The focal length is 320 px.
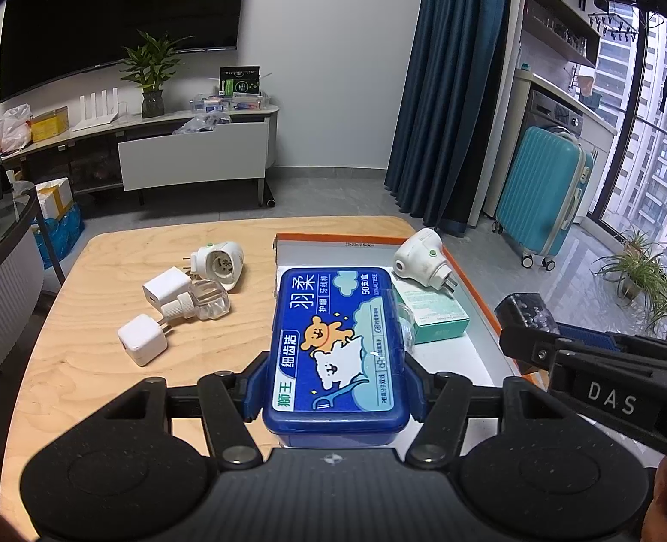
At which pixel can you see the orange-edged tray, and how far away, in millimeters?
(482, 353), 324 millimeters

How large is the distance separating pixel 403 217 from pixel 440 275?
1.236 m

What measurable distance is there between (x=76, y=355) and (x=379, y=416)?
0.332 m

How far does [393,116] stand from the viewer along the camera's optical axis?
1655 millimetres

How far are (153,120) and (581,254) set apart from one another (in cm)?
242.5

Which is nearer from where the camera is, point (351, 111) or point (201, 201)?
point (201, 201)

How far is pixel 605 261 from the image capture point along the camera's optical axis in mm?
1569

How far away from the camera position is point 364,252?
0.429 metres

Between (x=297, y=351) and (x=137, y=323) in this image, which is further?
(x=137, y=323)

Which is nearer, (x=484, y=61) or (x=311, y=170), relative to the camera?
(x=484, y=61)

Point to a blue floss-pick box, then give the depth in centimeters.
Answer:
(337, 349), 13.1 centimeters

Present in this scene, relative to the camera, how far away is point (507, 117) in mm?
1394

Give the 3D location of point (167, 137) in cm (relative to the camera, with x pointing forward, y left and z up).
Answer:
(100.2, 61.1, 50.1)

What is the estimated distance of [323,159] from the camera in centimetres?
174.6

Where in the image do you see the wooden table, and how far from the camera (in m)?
[92, 379], 0.239 m

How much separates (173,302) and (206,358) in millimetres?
73

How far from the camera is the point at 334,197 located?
160.9 centimetres

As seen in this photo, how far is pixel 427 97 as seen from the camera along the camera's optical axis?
4.162ft

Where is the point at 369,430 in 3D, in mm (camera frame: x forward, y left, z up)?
(108, -14, -59)

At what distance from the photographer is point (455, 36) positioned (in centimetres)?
101.6

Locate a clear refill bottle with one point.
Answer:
(200,304)
